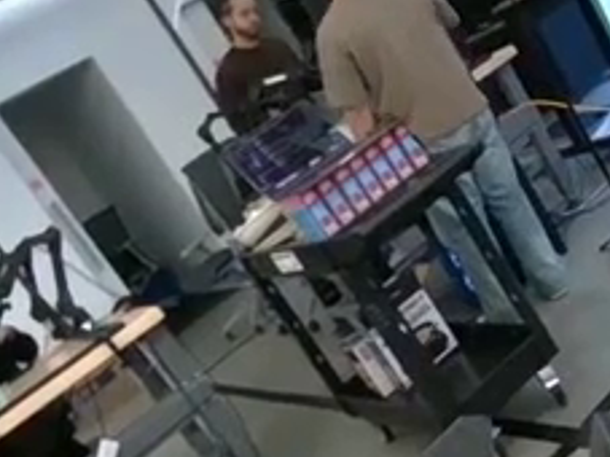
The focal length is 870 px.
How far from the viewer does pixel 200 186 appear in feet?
16.756

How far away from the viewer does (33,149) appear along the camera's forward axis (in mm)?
5127

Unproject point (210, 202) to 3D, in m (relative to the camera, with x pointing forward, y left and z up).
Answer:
(5.100, 0.504, 0.134)

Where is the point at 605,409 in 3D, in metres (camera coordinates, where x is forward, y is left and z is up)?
(2.305, -0.836, -0.505)

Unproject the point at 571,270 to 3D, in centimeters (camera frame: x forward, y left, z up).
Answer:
(342.2, -107.8, -16.5)

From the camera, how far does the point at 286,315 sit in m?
3.059

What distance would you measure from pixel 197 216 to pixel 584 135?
2302 millimetres

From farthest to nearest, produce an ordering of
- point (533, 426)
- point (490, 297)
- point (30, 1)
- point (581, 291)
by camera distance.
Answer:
point (30, 1)
point (581, 291)
point (490, 297)
point (533, 426)

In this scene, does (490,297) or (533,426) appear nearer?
(533,426)

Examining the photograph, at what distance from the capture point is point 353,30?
2.749 meters

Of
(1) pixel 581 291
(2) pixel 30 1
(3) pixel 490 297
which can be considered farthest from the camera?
(2) pixel 30 1

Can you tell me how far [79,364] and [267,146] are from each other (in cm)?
90.4

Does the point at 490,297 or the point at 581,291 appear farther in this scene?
the point at 581,291

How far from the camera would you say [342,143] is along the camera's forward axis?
2.634 metres

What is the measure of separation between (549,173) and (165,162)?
7.578 feet

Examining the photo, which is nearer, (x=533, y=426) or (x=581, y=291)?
(x=533, y=426)

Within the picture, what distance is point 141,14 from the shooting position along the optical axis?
5.233 meters

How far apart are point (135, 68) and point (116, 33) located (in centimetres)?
20.8

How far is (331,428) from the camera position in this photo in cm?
340.4

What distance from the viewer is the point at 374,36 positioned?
2.746 metres

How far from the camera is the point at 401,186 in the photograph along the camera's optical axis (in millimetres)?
2390

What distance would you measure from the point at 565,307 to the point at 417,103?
3.225 feet

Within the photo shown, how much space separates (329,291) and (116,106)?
8.958ft
